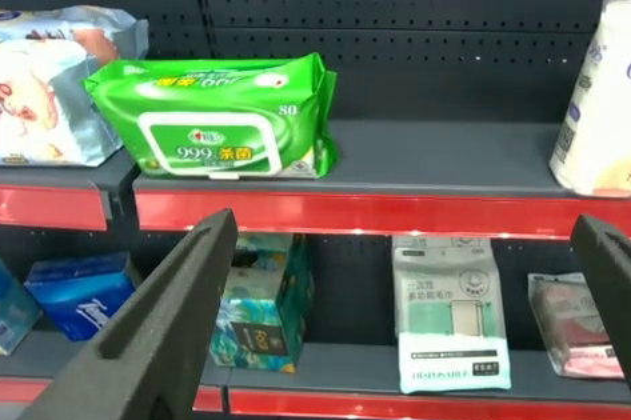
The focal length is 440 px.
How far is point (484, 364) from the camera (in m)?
0.681
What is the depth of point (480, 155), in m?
0.467
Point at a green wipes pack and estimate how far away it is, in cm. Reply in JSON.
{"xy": [215, 114], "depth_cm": 36.3}
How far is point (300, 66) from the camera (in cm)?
37.1
